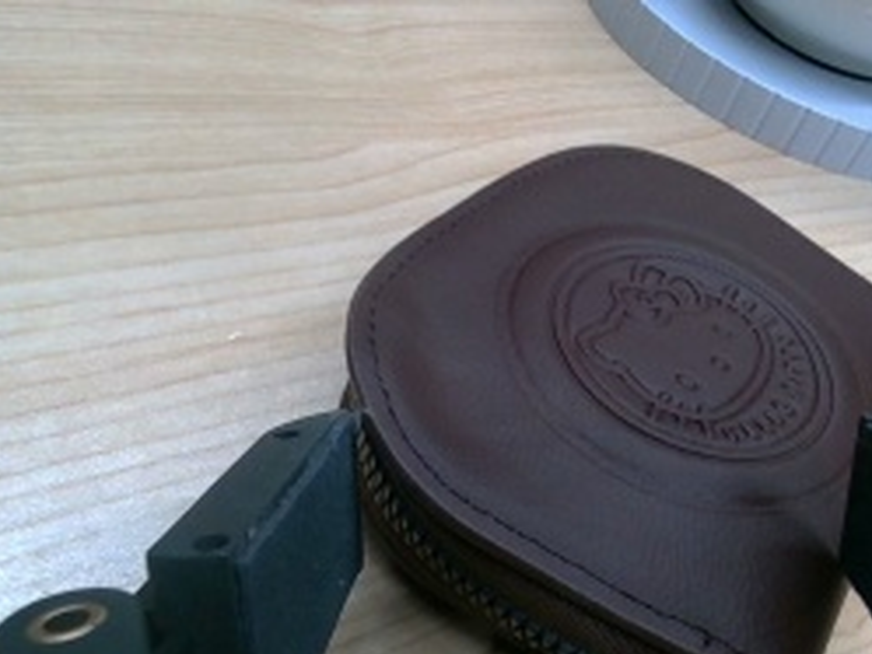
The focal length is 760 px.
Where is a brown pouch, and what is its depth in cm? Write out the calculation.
Location: (625, 354)
Edges: (385, 255), (836, 564)
Size in the image = √((836 - 385)² + (564 - 255)²) = 547 px
Real size ≈ 7.8 cm
Distance = focal length × real size / size in the image = 760 × 7.8 / 547 = 10.8 cm
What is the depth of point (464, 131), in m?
0.19
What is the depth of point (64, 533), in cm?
11.1
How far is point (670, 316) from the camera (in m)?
0.13
